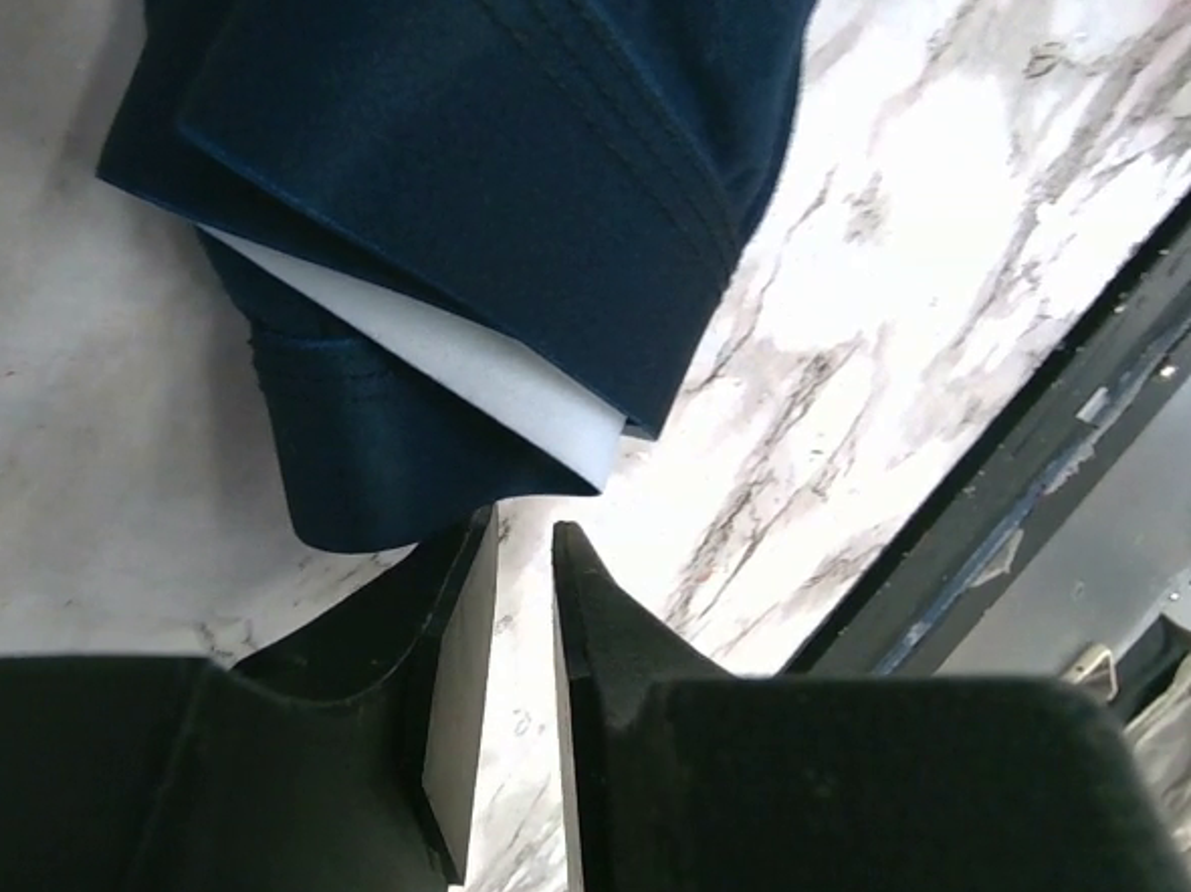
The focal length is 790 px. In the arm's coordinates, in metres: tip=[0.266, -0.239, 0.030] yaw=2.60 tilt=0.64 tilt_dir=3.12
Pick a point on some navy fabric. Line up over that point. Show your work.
Navy fabric: pixel (529, 140)
Going straight down, the gripper lands at: (478, 500)
Gap right in the picture ≈ -0.012 m (as if seen from straight overhead; perspective puts the point's pixel right of the landing spot)
Gap up in the picture ≈ 0.079 m
Picture right, in the arm's axes = (cos(yaw), sin(yaw)) = (cos(2.60), sin(2.60)) = (-0.857, 0.516)
Picture up, in the arm's axes = (-sin(yaw), cos(yaw)) = (-0.516, -0.857)
Move = gap right · picture right + gap up · picture up = -0.012 · (-0.857, 0.516) + 0.079 · (-0.516, -0.857) = (-0.030, -0.074) m
New position = tip + move = (0.266, -0.239) + (-0.030, -0.074) = (0.236, -0.313) m
Length of the move = √((-0.030)² + (-0.074)²) = 0.080 m
Lined up before the move (within 0.02 m)? 0.080 ≥ 0.02, so no
